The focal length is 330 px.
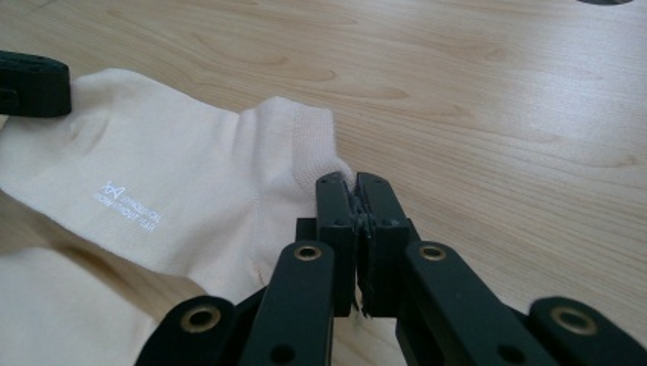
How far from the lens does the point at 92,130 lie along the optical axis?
0.533 feet

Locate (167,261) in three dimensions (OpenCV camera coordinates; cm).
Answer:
(-5.0, 2.5, 10.6)

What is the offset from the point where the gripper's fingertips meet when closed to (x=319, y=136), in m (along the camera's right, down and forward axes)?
(-0.010, -0.023, 0.007)

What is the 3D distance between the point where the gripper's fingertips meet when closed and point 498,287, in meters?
0.076

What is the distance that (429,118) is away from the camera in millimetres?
191

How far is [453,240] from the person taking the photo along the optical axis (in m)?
0.148

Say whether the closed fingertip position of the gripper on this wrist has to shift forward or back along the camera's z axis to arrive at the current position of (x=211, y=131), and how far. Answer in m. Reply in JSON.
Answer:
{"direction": "forward", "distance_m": 0.035}

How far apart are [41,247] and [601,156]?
0.288m

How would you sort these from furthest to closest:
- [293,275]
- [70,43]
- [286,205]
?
[70,43], [286,205], [293,275]

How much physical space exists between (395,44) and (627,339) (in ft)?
0.725

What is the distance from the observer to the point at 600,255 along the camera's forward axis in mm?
137

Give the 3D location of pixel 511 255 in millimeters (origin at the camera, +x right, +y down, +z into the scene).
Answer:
(81, 31, 141)

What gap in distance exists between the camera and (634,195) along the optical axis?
5.89 inches

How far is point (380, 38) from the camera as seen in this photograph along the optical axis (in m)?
0.241

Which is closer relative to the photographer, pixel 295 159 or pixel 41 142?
pixel 295 159

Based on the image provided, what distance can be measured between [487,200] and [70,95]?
20.9cm

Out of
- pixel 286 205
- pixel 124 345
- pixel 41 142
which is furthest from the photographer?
pixel 41 142

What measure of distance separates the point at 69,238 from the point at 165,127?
0.084 m

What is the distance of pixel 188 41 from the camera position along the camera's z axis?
10.67 inches

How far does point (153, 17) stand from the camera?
30.4 centimetres

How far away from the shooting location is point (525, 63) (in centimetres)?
20.8

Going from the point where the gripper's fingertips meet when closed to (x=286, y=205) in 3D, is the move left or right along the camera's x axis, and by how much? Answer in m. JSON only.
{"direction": "left", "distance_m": 0.020}

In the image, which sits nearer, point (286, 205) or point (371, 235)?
point (371, 235)

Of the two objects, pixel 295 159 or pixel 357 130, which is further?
pixel 357 130

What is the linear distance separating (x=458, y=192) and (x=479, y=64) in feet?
0.335

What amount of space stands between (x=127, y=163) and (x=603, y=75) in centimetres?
26.2

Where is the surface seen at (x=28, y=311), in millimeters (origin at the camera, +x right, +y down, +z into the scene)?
(-133, 58, 149)
